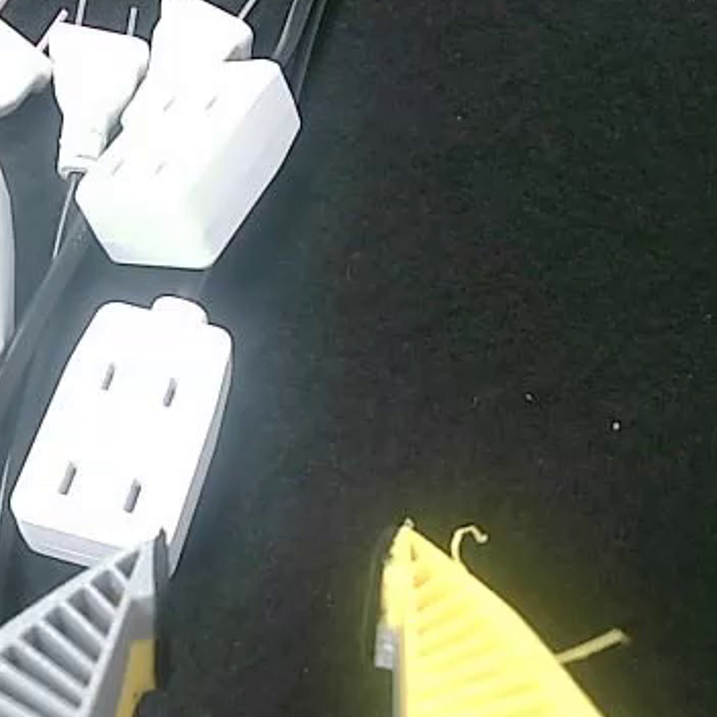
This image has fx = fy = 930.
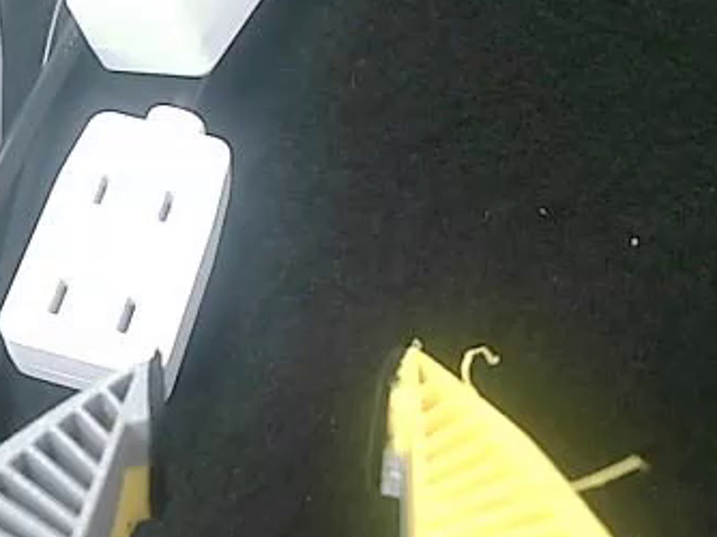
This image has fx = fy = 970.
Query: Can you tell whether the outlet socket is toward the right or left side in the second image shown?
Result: left
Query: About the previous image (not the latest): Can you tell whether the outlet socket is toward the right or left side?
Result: left
